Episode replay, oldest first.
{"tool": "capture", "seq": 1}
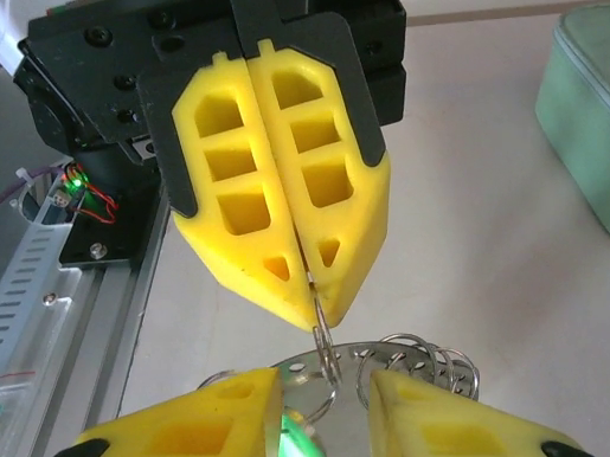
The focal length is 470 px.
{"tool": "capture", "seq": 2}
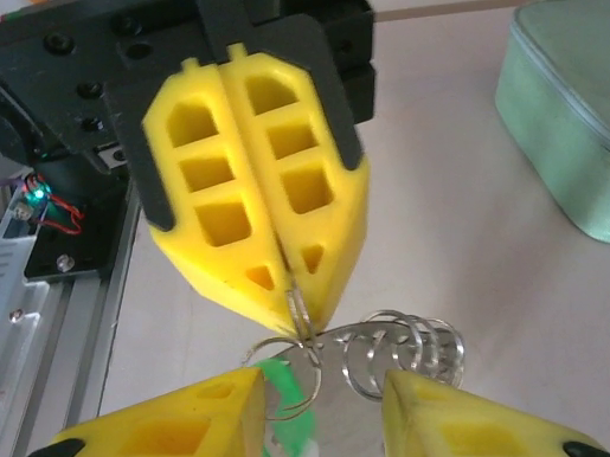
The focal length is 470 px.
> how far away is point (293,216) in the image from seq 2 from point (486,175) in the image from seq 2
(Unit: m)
As the crow flies, point (486,175) in the image from seq 2 to point (293,216) in the image from seq 2 is 0.350 meters.
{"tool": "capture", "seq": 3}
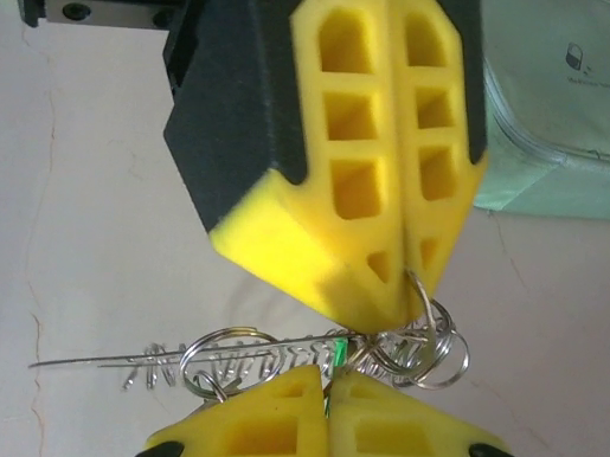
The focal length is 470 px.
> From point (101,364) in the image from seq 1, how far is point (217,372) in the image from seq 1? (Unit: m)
The 3D distance between point (101,364) in the image from seq 1 and point (217,372) in the image from seq 1 comes to 0.085 meters.
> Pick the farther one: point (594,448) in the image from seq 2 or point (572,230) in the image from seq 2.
Depth comparison of point (594,448) in the image from seq 2 and point (572,230) in the image from seq 2: the farther is point (572,230) in the image from seq 2.
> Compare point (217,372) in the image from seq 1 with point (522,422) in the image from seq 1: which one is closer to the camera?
Of point (522,422) in the image from seq 1 and point (217,372) in the image from seq 1, the one nearer the lens is point (522,422) in the image from seq 1.
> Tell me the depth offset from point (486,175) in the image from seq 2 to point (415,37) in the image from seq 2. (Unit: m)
Behind point (486,175) in the image from seq 2, at a greater camera distance, sits point (415,37) in the image from seq 2, by 0.166 meters.
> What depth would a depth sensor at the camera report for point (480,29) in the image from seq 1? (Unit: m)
The estimated depth of point (480,29) in the image from seq 1 from the camera is 0.577 meters.
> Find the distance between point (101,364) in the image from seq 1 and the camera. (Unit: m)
From the lens, point (101,364) in the image from seq 1 is about 0.330 meters away.
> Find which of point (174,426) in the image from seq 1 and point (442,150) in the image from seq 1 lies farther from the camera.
Looking at point (174,426) in the image from seq 1 and point (442,150) in the image from seq 1, the one further back is point (442,150) in the image from seq 1.
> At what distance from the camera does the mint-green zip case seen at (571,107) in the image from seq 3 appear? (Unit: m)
From where the picture was taken, the mint-green zip case seen at (571,107) in the image from seq 3 is about 0.375 meters away.
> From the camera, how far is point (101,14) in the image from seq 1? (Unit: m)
Seen from the camera, point (101,14) in the image from seq 1 lies at a depth of 0.118 meters.
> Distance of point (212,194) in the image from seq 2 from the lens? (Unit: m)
The camera is separated from point (212,194) in the image from seq 2 by 0.101 meters.
